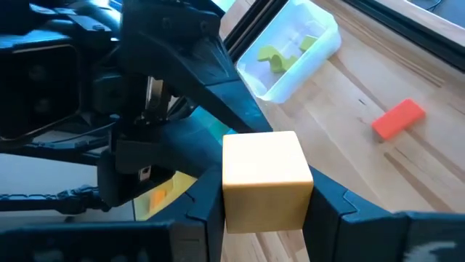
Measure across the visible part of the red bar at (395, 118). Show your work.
Physical size ≈ 3.4 cm
Edges: (390, 109), (402, 129)
Size in pixels = √((402 − 390)² + (129 − 109)²) = 23 px
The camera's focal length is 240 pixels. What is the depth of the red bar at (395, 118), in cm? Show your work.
Distance = focal length × physical size ÷ size in pixels = 240 × 3.4 ÷ 23 = 35.5 cm
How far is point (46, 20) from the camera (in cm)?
11.7
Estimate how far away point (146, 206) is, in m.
0.690
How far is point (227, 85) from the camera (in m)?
0.119
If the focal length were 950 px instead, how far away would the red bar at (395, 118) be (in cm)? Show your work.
Distance = focal length × physical size ÷ size in pixels = 950 × 3.4 ÷ 23 = 140.4 cm
